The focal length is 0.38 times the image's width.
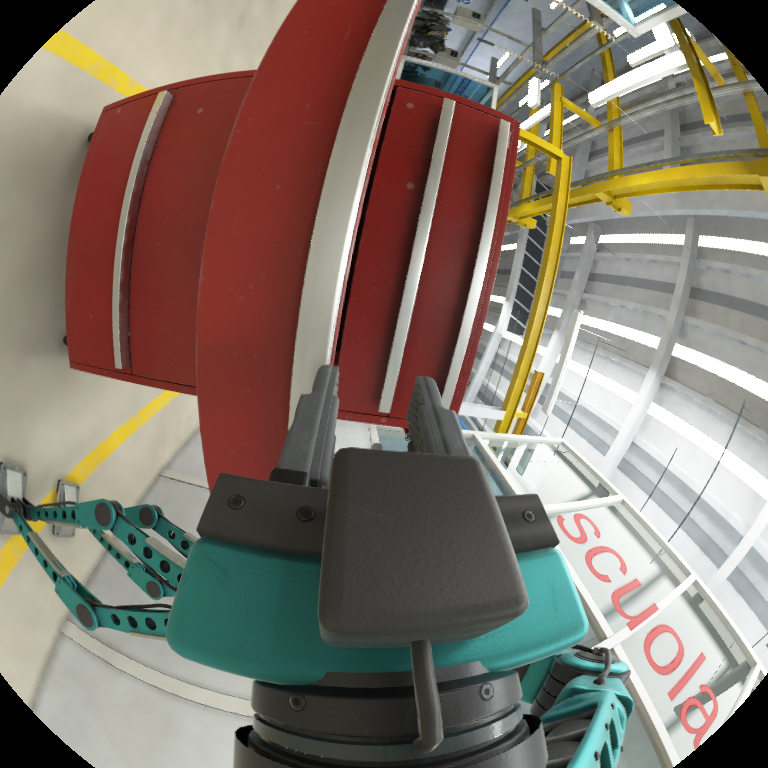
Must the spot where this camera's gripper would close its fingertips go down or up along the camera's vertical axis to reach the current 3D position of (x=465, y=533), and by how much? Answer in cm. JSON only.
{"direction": "down", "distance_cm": 1.9}

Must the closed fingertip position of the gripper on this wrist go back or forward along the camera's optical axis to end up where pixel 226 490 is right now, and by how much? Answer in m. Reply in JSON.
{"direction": "back", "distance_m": 0.096}

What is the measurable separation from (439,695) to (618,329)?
750.8cm

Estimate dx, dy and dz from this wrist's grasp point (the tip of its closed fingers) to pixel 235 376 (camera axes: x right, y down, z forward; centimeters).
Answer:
(-12.0, -1.1, 6.4)

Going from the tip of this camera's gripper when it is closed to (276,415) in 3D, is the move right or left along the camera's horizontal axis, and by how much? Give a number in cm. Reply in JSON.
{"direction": "left", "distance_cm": 8.8}

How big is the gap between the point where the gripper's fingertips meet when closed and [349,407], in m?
0.47

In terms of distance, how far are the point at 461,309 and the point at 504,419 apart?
8.782 ft

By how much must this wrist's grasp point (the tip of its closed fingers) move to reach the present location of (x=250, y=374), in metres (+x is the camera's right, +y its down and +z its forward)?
(-0.106, -0.013, 0.065)

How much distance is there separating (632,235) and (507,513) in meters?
8.59

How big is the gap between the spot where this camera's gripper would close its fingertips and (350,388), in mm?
451

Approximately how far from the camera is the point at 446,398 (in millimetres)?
598

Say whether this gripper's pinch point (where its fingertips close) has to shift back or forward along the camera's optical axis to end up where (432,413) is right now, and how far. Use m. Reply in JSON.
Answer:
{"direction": "back", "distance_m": 0.033}

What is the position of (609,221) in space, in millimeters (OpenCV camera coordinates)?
(6275, -4522, 5423)

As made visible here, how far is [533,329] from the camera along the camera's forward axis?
2597 millimetres

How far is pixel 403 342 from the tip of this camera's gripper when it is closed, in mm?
399

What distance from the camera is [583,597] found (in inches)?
36.73

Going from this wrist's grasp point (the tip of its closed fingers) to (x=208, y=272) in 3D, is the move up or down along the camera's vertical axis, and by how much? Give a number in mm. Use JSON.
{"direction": "up", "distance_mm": 93}

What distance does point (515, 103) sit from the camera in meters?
7.36

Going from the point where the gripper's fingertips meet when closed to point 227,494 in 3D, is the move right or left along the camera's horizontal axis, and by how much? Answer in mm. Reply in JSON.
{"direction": "left", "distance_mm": 34}

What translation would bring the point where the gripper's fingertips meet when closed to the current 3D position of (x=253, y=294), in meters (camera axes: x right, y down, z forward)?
(-0.096, -0.074, 0.043)
